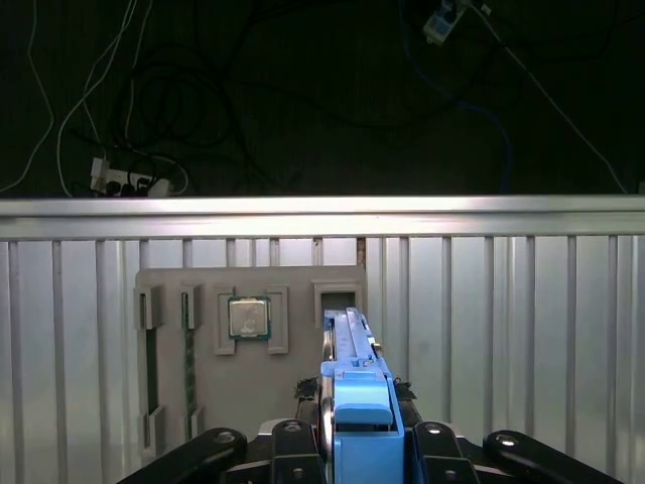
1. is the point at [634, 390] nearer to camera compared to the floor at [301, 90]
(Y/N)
Y
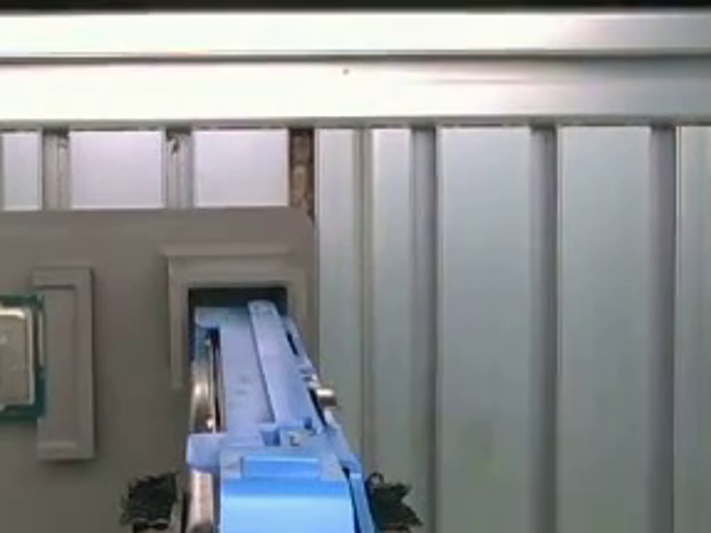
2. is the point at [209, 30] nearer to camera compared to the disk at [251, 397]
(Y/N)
N
